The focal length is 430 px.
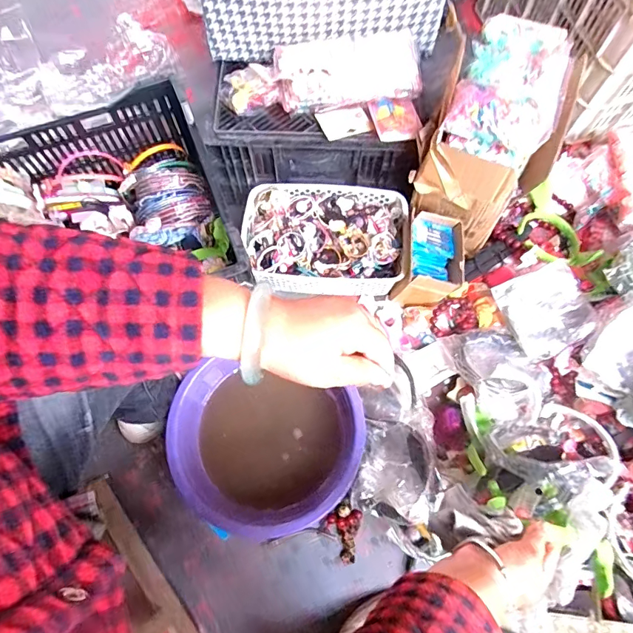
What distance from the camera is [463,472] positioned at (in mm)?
713

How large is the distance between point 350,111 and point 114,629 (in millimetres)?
763

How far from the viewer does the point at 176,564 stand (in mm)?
692

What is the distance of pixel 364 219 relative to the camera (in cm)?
78.6

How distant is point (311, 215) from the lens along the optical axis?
0.78 metres

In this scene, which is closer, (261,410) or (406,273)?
(406,273)

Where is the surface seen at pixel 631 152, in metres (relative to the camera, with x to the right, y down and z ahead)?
(0.617, -0.320, 0.840)

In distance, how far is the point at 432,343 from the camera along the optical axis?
79.8 centimetres

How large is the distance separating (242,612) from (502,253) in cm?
76.5

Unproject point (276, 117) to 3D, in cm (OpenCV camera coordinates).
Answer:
(-7.1, -35.0, 75.9)

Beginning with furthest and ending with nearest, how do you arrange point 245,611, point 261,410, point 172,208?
point 261,410
point 172,208
point 245,611

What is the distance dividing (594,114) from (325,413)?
839 mm

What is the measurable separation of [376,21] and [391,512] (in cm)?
79.0

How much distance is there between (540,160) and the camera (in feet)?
2.08

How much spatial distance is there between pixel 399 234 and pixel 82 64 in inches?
32.65

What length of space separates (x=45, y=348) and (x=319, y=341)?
0.17 m

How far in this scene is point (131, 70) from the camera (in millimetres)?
1002

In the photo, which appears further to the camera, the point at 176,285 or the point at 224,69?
the point at 224,69

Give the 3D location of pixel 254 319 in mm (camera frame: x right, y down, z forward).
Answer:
(-43, 2, 293)

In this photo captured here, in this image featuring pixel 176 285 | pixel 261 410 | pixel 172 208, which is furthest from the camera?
pixel 261 410

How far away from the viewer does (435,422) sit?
0.74 metres

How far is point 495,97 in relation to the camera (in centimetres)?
61.6

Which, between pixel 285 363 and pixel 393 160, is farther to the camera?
pixel 393 160
